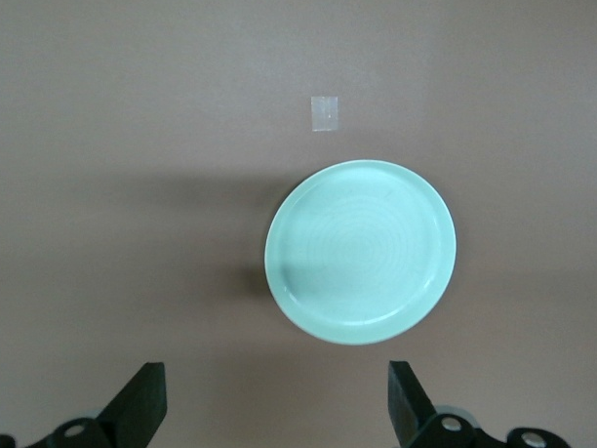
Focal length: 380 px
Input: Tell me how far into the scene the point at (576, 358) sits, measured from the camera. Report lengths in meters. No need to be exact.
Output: The point at (576, 358) sits about 0.42 m away.
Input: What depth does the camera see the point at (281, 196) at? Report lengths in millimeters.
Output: That's 355 mm.
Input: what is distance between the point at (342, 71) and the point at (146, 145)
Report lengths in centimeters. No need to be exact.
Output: That's roughly 18 cm.
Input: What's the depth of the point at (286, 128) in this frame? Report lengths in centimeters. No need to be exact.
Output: I'd say 34 cm.
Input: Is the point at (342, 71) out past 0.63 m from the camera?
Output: no
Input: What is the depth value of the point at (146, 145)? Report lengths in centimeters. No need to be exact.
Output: Around 33 cm.
